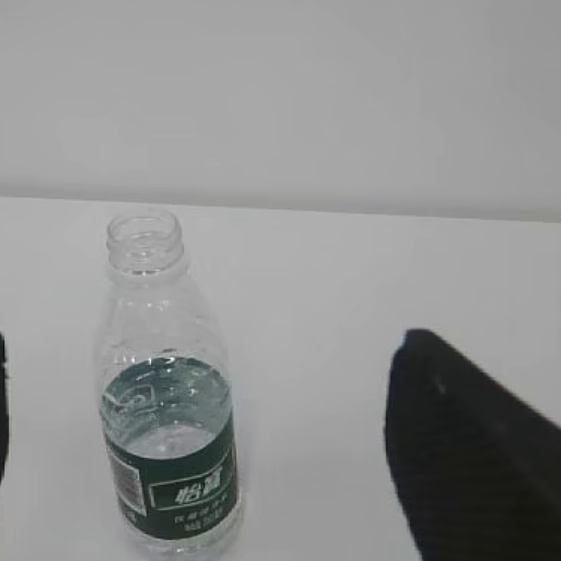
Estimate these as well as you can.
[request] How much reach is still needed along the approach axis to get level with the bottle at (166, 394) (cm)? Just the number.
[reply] 14
